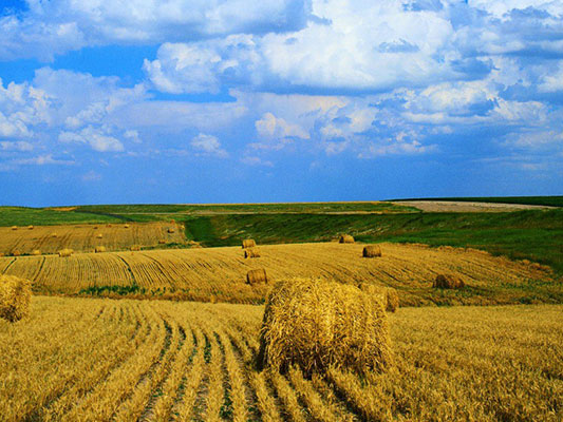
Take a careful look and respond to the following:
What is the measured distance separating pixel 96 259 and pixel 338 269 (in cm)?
2003

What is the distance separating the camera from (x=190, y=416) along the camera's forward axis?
298 inches

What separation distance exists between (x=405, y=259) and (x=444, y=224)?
77.1 ft

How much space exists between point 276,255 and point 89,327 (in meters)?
25.2

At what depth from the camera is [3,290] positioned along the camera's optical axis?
56.0 feet

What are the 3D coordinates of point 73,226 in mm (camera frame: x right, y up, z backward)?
(-29084, -2165, -78762)

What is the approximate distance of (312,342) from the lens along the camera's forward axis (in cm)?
980

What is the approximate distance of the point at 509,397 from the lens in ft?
25.2

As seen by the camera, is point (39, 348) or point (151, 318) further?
point (151, 318)

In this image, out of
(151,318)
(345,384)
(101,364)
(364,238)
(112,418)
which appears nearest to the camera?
(112,418)

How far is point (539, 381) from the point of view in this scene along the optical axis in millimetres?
8480

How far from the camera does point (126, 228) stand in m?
76.6

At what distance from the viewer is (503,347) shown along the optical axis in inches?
450

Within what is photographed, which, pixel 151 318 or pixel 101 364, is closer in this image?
pixel 101 364

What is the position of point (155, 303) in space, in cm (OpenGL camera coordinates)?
(-537, -396, -2403)

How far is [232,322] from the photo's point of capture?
16808 mm

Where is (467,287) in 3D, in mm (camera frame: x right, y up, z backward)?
(9044, -3732, -27050)

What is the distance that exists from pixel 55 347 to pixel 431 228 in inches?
1891

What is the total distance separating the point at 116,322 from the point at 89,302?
25.9 feet

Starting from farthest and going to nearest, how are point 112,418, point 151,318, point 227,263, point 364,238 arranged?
1. point 364,238
2. point 227,263
3. point 151,318
4. point 112,418

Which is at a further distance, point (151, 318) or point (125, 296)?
point (125, 296)

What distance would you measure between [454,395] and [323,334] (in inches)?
103

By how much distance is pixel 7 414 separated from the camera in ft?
24.5
